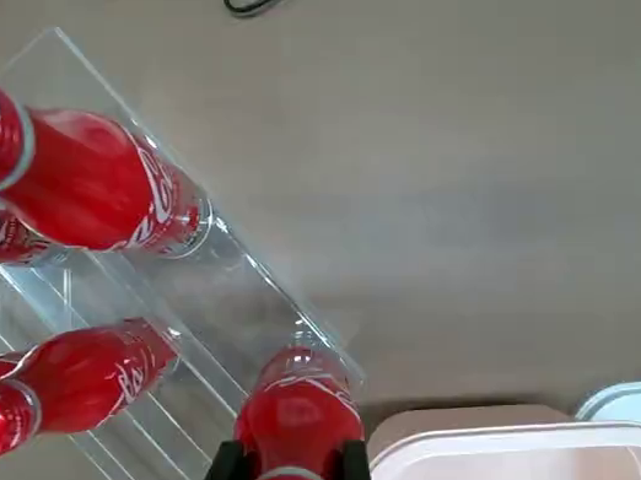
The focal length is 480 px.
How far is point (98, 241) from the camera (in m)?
0.171
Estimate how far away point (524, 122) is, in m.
0.431
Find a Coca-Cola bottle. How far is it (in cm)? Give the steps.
Pixel: (92, 184)
Opposite edges: (36, 231), (79, 110)
Apparent size = √((79 - 36)² + (231 - 110)²) = 128 px
Physical size ≈ 4.3 cm
Distance from the camera = focal length · physical size / apparent size = 480 · 4.3 / 128 = 16.1 cm
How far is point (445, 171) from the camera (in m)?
0.433
